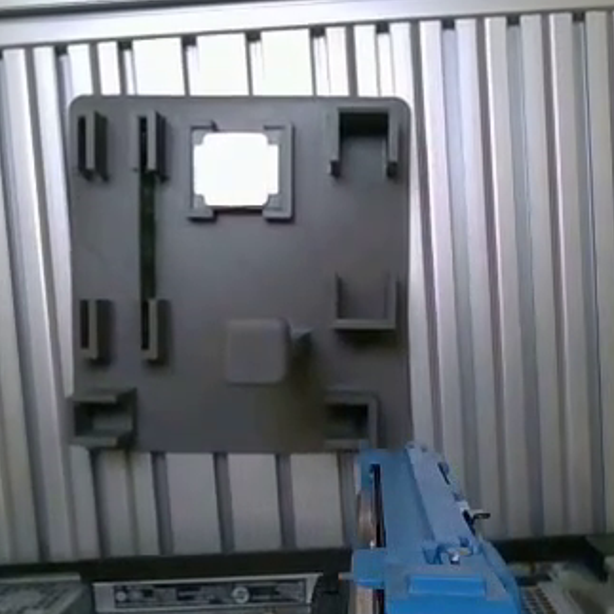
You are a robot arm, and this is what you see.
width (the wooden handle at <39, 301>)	not in this picture
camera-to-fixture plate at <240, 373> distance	32 centimetres
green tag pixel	not visible
